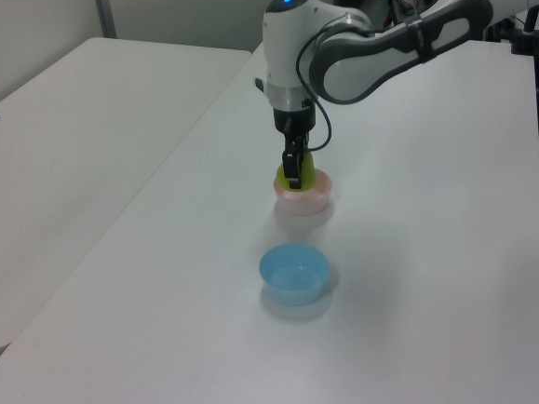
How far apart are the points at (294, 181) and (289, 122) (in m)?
0.127
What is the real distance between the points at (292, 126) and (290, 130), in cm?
1.0
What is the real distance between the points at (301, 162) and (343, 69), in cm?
26.3
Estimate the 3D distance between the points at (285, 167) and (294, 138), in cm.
5.3
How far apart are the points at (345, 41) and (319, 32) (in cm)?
9.0
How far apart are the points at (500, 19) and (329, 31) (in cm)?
23.6
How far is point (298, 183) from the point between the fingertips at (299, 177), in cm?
4.3
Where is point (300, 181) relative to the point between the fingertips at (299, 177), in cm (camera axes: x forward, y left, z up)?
-4.2, 0.3, -0.9
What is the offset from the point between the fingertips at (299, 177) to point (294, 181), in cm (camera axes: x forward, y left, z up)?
-4.8, 1.4, -0.9
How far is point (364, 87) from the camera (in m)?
0.812
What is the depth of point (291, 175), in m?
1.018
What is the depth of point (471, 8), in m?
0.753
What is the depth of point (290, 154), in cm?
98.7
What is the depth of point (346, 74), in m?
0.797
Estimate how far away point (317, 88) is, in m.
0.837
